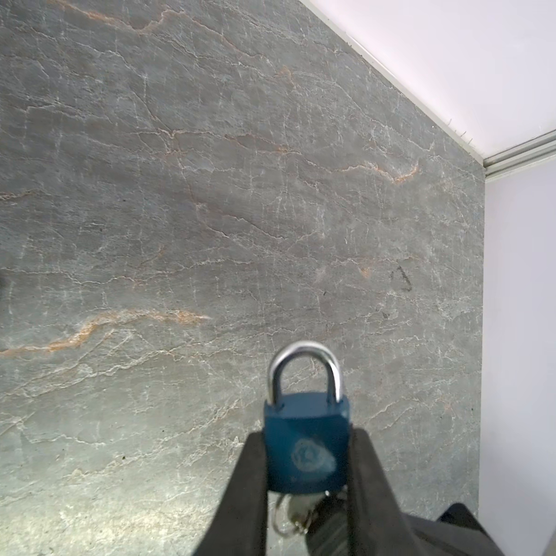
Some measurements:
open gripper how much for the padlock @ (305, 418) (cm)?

2.3 centimeters

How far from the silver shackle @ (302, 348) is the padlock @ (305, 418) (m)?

0.017 meters

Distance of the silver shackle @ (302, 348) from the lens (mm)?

85 millimeters

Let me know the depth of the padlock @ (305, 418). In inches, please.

3.3 inches

